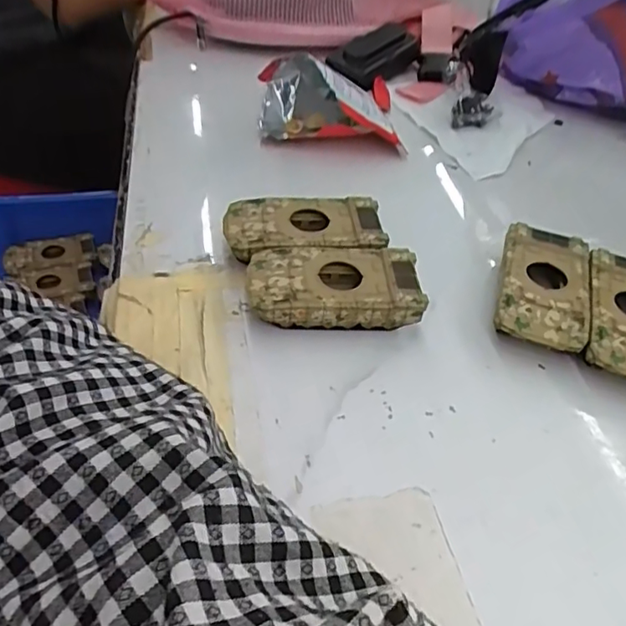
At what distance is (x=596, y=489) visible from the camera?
276mm

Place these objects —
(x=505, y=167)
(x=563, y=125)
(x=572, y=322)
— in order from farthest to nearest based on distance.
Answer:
(x=563, y=125), (x=505, y=167), (x=572, y=322)

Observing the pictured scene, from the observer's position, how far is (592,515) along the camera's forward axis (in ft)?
0.872

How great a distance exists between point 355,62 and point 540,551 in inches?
17.69

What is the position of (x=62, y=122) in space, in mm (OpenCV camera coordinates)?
(-348, -264, 799)

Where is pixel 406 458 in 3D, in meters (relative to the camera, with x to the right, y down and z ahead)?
(0.044, 0.069, 0.274)

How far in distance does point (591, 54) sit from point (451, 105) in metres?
0.132

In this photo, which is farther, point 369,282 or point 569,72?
point 569,72

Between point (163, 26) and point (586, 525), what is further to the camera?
point (163, 26)

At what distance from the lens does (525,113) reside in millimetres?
528

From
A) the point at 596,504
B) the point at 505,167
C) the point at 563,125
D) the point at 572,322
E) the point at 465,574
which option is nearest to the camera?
the point at 465,574

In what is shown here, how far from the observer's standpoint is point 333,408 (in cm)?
28.9

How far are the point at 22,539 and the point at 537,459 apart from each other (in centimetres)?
22.9

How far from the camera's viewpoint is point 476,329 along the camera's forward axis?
0.342 metres

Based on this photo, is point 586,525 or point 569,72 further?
point 569,72

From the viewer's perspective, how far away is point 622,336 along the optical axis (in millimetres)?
312

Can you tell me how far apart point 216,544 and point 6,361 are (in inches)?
4.78

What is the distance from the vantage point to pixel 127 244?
1.190 ft

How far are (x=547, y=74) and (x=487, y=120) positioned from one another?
0.323 feet

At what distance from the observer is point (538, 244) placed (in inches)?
14.25

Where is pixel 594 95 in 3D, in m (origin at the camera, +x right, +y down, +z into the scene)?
(0.262, -0.202, 0.536)

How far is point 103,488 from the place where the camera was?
16.6 centimetres

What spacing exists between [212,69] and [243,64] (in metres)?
0.033
